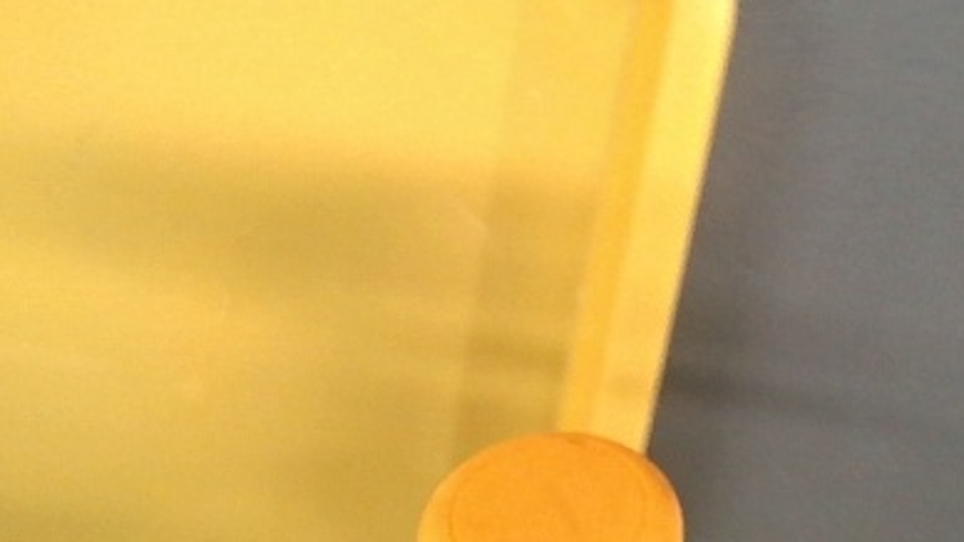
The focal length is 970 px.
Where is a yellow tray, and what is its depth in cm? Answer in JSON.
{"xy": [257, 118], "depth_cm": 25.9}
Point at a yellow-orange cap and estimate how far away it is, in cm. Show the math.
Location: (555, 533)
Endpoints: (418, 538), (682, 538)
Size in the image = 682 - 418 = 264 px
Real size ~ 3.8 cm
Distance = focal length * real size / size in the image = 970 * 3.8 / 264 = 14.0 cm
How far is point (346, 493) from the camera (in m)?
0.290
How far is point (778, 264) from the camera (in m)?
0.267
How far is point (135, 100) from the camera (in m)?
0.259
